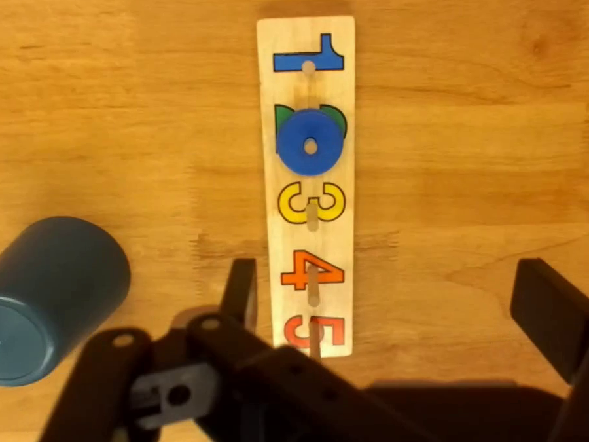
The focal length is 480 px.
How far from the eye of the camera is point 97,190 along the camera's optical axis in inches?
11.95

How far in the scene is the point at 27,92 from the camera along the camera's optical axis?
0.284 metres

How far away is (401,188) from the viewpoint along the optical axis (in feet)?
0.994

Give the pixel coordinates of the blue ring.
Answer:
(298, 131)

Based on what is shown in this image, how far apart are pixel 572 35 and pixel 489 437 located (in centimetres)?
27.0

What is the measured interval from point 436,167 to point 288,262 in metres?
0.112

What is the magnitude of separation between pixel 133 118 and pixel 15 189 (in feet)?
0.294

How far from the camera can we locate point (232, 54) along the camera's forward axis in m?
0.277

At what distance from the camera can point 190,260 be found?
319mm

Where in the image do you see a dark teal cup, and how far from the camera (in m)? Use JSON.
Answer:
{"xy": [58, 274], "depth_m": 0.267}

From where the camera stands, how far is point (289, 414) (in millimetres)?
82

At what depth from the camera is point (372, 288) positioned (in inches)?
12.85

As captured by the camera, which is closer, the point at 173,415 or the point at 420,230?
the point at 173,415

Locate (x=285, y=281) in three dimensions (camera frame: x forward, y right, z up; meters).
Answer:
(0.322, -0.006, -0.041)

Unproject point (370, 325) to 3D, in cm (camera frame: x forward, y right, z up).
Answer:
(33.6, 5.3, -7.4)

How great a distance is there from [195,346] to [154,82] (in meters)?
0.215

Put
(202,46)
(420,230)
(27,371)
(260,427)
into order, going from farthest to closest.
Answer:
(420,230) → (202,46) → (27,371) → (260,427)

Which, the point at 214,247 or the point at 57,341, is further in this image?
the point at 214,247

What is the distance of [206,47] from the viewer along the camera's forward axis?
27.6 centimetres
